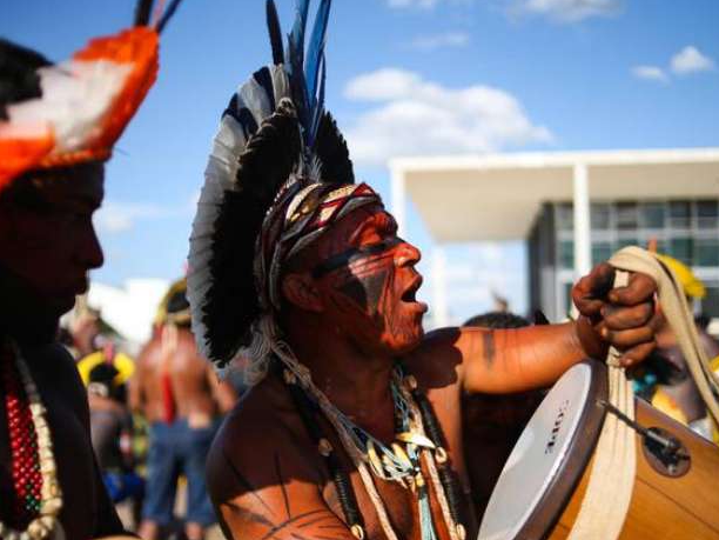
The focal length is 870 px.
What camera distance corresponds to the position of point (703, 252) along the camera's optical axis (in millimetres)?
17896

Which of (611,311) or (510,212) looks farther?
(510,212)

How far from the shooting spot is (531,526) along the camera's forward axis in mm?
2079

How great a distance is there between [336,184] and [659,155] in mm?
13984

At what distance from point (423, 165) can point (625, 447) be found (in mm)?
14405

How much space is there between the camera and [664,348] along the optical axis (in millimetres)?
5140

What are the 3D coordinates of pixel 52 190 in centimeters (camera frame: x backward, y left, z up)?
(-150, 53, 14)

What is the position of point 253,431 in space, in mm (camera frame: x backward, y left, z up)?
(-2448, 299, -452)

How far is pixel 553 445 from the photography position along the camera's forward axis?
2.20 meters

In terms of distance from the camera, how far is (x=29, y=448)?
164 cm

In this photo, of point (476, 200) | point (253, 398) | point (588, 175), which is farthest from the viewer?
point (476, 200)

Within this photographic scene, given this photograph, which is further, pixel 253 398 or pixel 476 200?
pixel 476 200

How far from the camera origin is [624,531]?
2042 millimetres

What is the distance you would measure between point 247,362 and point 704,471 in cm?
134

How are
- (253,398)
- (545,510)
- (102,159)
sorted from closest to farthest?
1. (102,159)
2. (545,510)
3. (253,398)

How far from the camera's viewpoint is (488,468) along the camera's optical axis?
291 centimetres

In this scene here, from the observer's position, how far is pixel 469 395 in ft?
9.47

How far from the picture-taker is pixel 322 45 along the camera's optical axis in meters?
2.90

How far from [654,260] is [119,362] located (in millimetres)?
8342

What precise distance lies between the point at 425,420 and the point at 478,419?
0.29 meters

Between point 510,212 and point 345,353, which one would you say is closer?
point 345,353

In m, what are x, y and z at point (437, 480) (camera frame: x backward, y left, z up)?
(-2.58, -0.23, -0.62)

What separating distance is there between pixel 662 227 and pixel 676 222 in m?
0.30
